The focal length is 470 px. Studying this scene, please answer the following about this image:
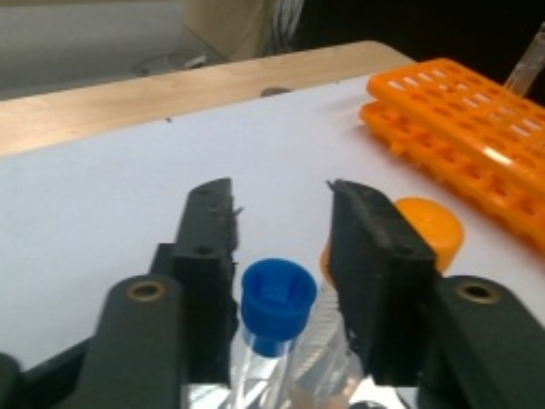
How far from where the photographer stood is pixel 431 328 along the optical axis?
0.248ft

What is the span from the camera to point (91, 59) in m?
1.776

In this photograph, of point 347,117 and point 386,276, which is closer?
point 386,276

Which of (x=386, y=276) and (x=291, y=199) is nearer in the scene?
(x=386, y=276)

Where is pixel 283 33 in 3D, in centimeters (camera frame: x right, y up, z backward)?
(3.8, 67.1, -185.3)

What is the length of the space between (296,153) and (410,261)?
0.980ft

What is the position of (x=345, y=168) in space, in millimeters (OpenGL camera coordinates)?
(56, 28, -371)

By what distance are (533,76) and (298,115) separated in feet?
0.581

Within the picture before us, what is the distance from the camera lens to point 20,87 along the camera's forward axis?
1.527 m

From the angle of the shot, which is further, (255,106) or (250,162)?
(255,106)

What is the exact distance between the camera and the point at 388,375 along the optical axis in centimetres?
8.4

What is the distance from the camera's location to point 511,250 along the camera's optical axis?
338 millimetres

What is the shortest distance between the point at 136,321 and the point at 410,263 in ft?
0.145

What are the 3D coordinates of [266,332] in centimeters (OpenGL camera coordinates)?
(-0.1, -2.3, -8.5)

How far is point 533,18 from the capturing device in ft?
3.502

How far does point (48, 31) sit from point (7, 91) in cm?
51.3

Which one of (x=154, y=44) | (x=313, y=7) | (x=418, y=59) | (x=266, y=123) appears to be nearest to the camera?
(x=266, y=123)

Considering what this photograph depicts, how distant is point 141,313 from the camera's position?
0.214 feet

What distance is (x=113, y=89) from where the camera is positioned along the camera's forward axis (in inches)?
16.68

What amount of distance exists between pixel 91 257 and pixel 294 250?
12.0 cm

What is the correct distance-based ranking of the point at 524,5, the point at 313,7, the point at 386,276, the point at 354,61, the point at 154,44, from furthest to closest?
the point at 154,44 > the point at 313,7 > the point at 524,5 > the point at 354,61 > the point at 386,276

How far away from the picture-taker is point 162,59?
74.85 inches

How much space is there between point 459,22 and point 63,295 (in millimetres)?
1227
